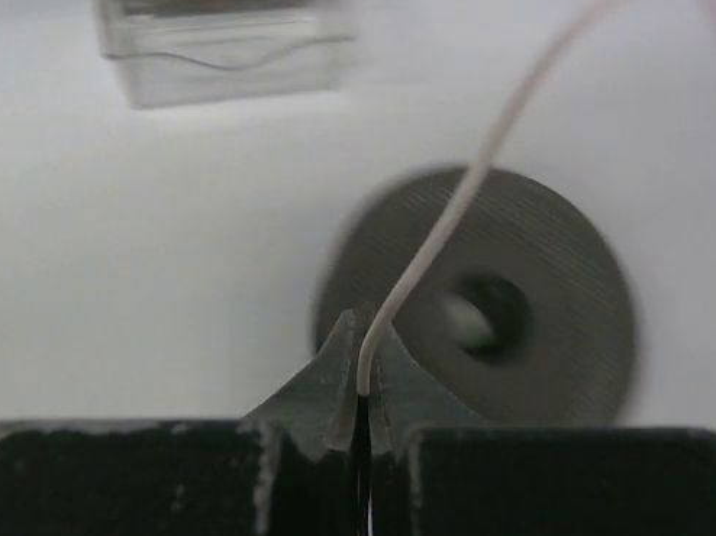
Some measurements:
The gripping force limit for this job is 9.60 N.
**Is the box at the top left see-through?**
Yes, the box at the top left is see-through.

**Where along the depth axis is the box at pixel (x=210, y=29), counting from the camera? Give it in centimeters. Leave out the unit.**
43.7

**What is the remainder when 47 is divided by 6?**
The remainder is 5.

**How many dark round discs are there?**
One disc

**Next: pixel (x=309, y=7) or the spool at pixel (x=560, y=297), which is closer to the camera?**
spool at pixel (x=560, y=297)

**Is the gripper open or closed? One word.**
Closed

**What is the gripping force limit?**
The gripping force limit is 9.60 N.

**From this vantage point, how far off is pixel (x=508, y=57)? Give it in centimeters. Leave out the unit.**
48.5

